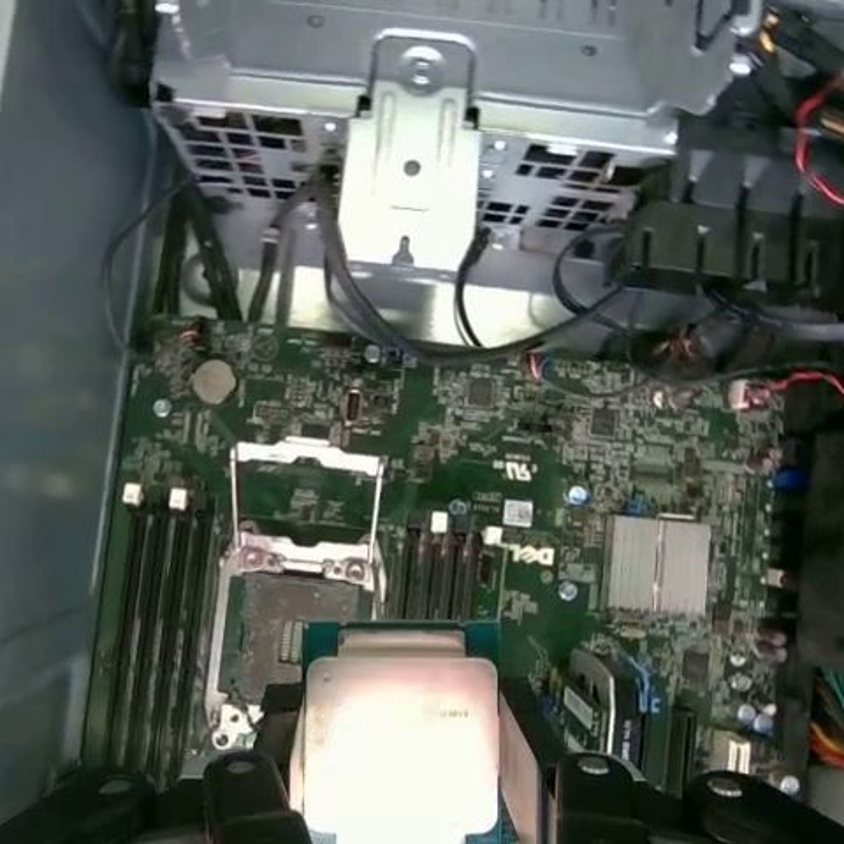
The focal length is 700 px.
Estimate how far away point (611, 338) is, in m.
0.339
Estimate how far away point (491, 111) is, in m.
0.252
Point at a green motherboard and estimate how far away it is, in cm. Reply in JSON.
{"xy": [602, 526], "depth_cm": 32.0}
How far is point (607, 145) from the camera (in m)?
0.253
